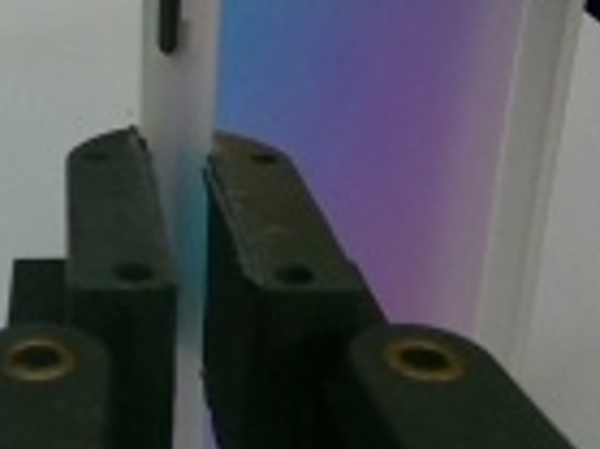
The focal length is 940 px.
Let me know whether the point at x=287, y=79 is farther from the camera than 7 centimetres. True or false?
true
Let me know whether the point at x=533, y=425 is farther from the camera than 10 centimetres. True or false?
false
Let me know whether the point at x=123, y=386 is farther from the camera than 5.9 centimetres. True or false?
true
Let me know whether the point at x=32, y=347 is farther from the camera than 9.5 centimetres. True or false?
false
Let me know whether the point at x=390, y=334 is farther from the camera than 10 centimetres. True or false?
false
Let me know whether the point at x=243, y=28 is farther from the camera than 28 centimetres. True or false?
false
